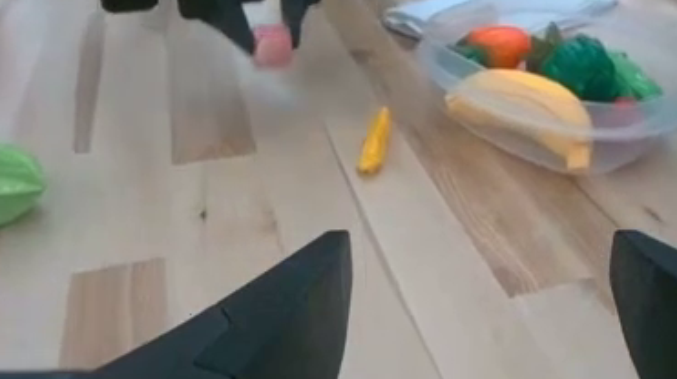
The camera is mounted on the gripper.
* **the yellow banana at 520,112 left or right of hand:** right
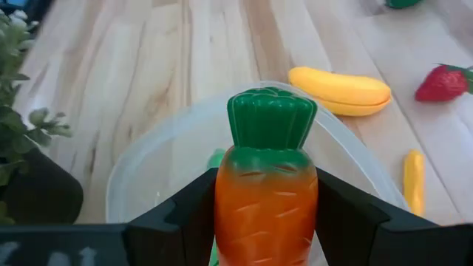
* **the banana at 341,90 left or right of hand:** right
